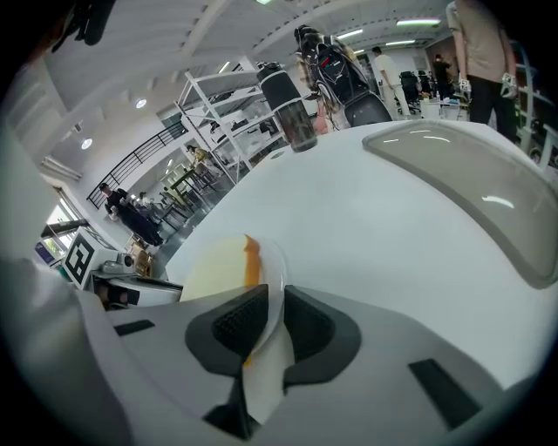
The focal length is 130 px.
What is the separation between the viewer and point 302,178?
0.256 m

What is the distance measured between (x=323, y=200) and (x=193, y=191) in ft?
13.955

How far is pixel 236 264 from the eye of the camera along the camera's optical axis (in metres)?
0.127

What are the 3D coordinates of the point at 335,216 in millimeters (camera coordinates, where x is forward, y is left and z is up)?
(154, -69, 6)

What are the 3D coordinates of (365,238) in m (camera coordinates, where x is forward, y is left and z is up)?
(0.116, -0.086, -0.017)

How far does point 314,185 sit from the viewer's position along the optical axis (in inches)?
8.68

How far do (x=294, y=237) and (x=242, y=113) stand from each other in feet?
8.507

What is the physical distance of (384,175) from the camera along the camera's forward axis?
0.154 m

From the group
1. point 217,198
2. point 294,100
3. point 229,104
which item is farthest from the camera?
point 217,198

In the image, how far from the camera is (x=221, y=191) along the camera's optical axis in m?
2.690

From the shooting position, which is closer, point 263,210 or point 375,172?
point 375,172

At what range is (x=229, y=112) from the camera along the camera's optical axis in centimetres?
191.5

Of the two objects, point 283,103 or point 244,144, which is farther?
point 244,144

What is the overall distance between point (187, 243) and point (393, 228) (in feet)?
1.392

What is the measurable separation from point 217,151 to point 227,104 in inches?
28.29

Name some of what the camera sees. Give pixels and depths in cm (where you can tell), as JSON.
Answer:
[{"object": "person", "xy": [477, 51]}, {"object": "dark tumbler", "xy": [291, 110], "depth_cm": 28.7}]

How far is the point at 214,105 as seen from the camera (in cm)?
121.7

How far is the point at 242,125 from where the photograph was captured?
160.9cm
